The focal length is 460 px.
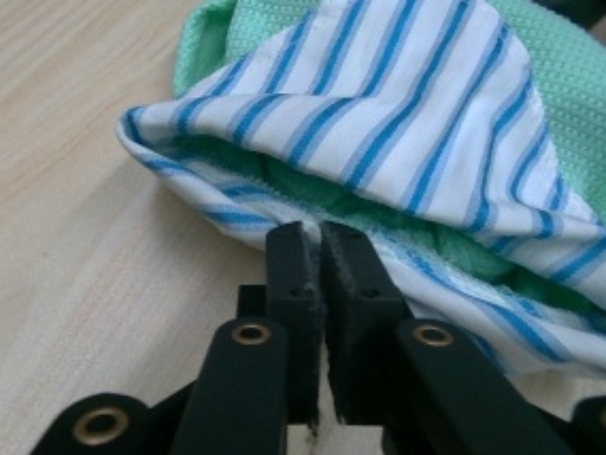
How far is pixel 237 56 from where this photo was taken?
141 millimetres

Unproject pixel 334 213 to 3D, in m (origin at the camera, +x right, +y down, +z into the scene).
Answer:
(0.007, -0.003, 0.110)

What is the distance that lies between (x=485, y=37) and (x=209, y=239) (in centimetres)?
9.4

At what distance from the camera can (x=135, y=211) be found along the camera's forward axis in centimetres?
13.7

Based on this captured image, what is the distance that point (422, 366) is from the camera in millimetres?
63

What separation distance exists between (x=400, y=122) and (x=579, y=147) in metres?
0.06

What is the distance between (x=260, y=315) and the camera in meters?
0.08

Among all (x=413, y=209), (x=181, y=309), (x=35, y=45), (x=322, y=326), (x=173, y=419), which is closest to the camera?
(x=173, y=419)

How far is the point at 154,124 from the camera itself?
4.02 inches

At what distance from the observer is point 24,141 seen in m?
0.14

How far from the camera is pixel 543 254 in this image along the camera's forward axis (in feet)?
0.33

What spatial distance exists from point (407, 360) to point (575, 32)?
4.64 inches

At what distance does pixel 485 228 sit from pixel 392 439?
0.172 ft

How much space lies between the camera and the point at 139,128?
10.7 centimetres

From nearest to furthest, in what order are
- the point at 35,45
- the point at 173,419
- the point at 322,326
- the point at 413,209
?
1. the point at 173,419
2. the point at 322,326
3. the point at 413,209
4. the point at 35,45

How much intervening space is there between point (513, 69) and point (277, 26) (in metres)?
0.07

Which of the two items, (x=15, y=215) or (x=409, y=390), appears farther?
(x=15, y=215)

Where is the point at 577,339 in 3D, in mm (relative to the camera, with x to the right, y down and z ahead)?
(51, 21, 88)

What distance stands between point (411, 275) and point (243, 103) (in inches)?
2.12

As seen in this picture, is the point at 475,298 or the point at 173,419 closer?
the point at 173,419

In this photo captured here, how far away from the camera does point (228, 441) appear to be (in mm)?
50

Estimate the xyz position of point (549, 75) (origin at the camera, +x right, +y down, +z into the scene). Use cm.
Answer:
(6.7, -4.2, 13.0)

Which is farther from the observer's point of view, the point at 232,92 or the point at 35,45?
the point at 35,45
